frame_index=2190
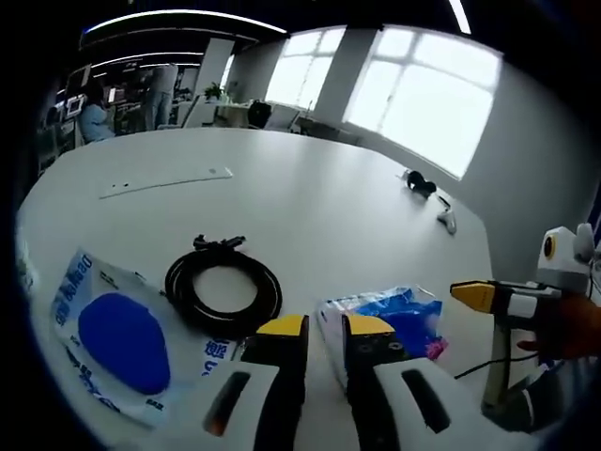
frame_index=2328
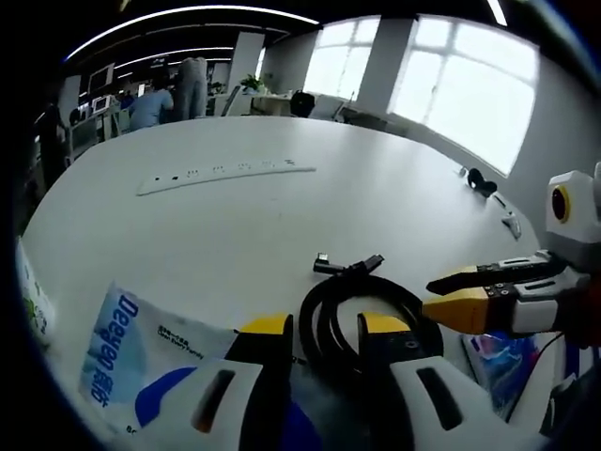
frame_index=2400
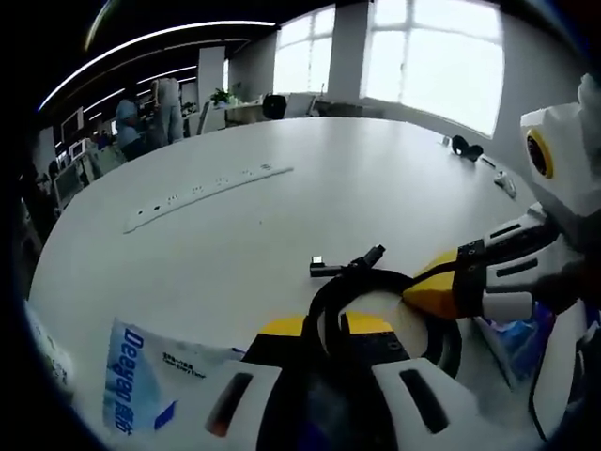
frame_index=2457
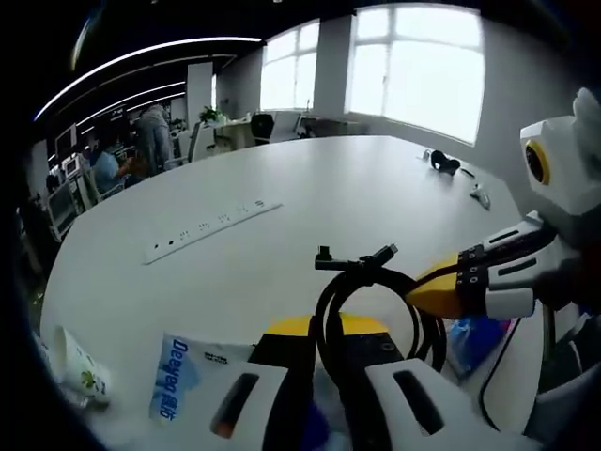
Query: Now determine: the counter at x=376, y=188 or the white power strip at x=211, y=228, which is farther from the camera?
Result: the counter
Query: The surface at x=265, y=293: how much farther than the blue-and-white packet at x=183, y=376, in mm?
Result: 109 millimetres
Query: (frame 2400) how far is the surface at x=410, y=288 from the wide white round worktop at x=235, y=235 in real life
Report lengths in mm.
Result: 169 millimetres
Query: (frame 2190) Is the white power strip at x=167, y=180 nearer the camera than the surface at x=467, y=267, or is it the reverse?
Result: the white power strip at x=167, y=180
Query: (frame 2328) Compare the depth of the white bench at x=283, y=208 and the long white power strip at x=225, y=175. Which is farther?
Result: the long white power strip
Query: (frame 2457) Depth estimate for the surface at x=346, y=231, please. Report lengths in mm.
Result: 336 millimetres
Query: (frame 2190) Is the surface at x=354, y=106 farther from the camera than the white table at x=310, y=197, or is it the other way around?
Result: the surface at x=354, y=106
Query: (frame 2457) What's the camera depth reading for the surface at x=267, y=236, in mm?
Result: 314 millimetres
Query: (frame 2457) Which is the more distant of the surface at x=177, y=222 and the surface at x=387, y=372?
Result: the surface at x=177, y=222
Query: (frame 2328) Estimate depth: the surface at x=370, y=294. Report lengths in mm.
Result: 157 millimetres
